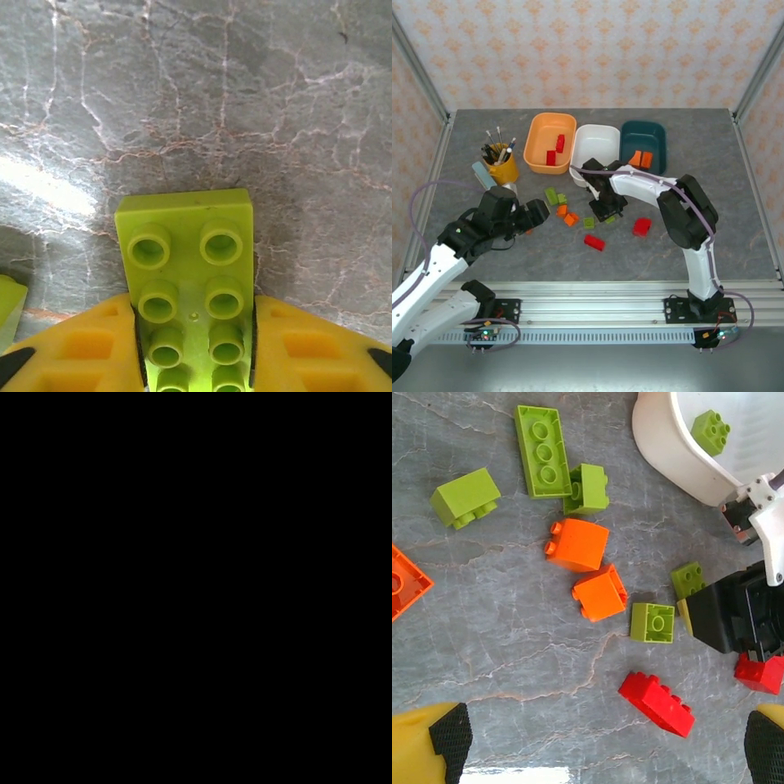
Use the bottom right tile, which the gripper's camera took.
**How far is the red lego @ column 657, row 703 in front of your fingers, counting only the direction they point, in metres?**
Approx. 0.145 m.

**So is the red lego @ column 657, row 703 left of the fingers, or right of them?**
Hmm, right.

